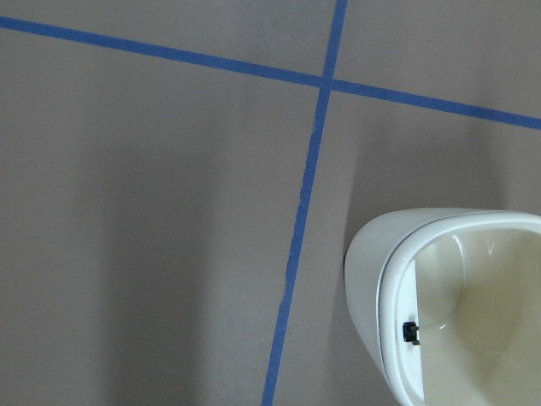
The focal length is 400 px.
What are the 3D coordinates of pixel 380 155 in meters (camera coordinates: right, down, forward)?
(0.102, -0.044, 0.364)

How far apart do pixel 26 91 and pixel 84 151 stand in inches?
2.87

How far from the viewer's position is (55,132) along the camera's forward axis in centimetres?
35.4

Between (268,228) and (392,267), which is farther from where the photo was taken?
(268,228)

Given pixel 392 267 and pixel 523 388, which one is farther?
pixel 523 388

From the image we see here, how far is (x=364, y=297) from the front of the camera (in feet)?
0.904

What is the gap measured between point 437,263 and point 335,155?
0.136 meters

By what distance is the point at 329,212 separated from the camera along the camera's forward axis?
365 millimetres

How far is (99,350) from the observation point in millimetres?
363

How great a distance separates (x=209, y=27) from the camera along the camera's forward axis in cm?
35.4

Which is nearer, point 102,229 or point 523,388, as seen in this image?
point 523,388

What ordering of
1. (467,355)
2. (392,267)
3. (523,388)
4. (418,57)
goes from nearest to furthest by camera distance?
(392,267), (523,388), (467,355), (418,57)

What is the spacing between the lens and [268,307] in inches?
14.42

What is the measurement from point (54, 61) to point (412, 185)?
0.342m

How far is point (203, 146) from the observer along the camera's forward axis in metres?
0.358

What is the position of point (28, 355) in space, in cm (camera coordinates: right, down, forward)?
(-22.1, 14.0, 36.1)

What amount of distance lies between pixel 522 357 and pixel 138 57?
400 millimetres

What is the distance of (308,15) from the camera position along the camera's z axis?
0.357 meters

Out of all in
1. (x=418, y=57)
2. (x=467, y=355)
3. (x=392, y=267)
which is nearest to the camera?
(x=392, y=267)

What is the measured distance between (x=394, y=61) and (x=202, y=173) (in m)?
0.203

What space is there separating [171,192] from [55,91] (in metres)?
0.136

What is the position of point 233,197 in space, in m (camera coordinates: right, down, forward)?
(-0.034, -0.005, 0.361)

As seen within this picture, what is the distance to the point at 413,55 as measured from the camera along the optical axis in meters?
0.361
